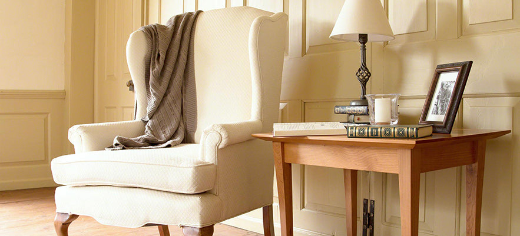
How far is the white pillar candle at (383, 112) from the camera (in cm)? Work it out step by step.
Edge pixels: (382, 97), (382, 124)
True span ≈ 7.7 cm
Span in pixels = 124 - 97 = 27 px
Focal length ≈ 470 px
Depth = focal length × true span / span in pixels = 470 × 7.7 / 27 = 134.0 cm
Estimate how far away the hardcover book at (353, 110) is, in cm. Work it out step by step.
Edge pixels: (334, 109), (368, 110)
True span ≈ 12.2 cm
Span in pixels = √((368 - 334)² + (110 - 109)²) = 34 px
Depth = focal length × true span / span in pixels = 470 × 12.2 / 34 = 168.6 cm
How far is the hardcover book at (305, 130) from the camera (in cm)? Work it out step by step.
Edge pixels: (273, 130), (346, 128)
True span ≈ 21.8 cm
Span in pixels = √((346 - 273)² + (130 - 128)²) = 73 px
Depth = focal length × true span / span in pixels = 470 × 21.8 / 73 = 140.4 cm
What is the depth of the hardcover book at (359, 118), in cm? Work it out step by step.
Edge pixels: (346, 118), (369, 119)
True span ≈ 8.1 cm
Span in pixels = √((369 - 346)² + (119 - 118)²) = 23 px
Depth = focal length × true span / span in pixels = 470 × 8.1 / 23 = 165.5 cm
